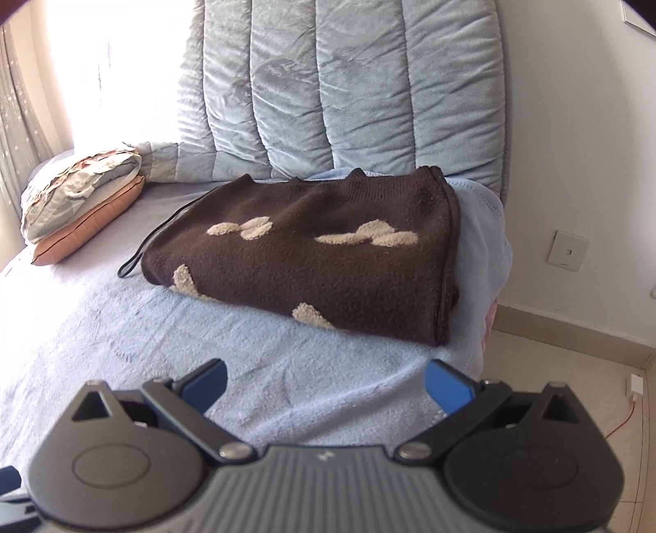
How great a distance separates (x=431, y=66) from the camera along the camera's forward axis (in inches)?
11.52

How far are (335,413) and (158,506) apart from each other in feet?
0.63

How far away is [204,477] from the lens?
0.156 feet

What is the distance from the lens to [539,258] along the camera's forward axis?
0.55 meters

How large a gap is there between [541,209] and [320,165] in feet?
1.46

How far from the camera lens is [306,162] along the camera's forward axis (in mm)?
487

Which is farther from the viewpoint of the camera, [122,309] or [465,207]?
[122,309]

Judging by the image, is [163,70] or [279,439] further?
[163,70]

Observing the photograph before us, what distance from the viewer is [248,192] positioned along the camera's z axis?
461 mm

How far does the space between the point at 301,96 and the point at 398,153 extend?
0.17m

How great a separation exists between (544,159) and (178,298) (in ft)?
2.15

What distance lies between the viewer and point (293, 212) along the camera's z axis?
0.34 metres

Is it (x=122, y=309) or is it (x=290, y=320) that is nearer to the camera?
(x=290, y=320)

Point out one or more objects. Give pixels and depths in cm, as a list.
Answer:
- sweater [311,262]: 27.7 cm
- quilted headboard [340,90]: 37.3 cm

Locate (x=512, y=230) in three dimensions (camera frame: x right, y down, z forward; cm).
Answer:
(39.4, -12.3, 55.2)

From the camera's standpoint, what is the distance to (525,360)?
64.1cm

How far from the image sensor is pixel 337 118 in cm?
40.2

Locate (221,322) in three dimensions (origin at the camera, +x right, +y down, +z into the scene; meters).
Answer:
(-0.115, 0.037, 0.322)
